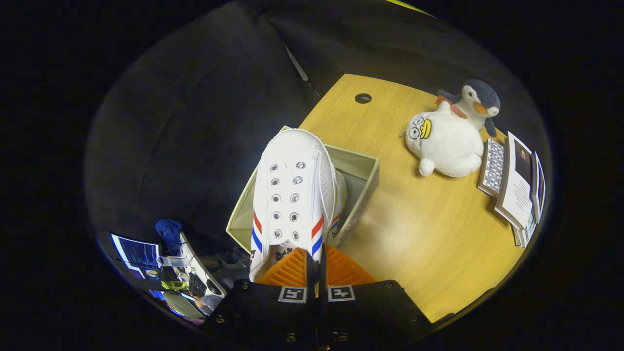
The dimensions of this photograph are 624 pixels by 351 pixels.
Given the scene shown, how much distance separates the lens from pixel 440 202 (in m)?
0.30

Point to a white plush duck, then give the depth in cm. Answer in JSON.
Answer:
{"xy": [446, 141], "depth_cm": 23.1}

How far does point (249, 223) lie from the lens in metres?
0.32

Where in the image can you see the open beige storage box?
(363, 172)

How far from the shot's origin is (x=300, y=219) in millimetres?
123

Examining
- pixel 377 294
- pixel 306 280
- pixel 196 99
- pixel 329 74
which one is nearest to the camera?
pixel 377 294

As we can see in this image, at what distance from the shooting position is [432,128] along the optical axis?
0.25 metres

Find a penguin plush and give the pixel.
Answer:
(475,102)

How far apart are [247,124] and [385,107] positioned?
651 millimetres

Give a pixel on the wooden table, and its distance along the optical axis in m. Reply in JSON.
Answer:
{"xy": [414, 229], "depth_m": 0.303}

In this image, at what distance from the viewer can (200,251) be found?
0.84 m

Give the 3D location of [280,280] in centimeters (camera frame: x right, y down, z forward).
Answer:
(-2.3, 7.1, 8.0)

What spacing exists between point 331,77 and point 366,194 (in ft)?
2.52

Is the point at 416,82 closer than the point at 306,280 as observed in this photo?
No

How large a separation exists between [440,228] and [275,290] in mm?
382

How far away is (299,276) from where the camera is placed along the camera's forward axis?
8.6 centimetres

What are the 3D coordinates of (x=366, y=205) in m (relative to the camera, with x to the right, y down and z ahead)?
(0.119, 0.065, 0.364)

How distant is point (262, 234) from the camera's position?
123mm

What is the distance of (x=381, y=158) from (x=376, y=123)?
13.4 cm

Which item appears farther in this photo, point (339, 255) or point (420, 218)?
point (420, 218)

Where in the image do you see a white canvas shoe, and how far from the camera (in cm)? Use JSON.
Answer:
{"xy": [293, 195], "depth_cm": 12.8}

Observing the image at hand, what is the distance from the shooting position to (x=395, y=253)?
0.30 meters
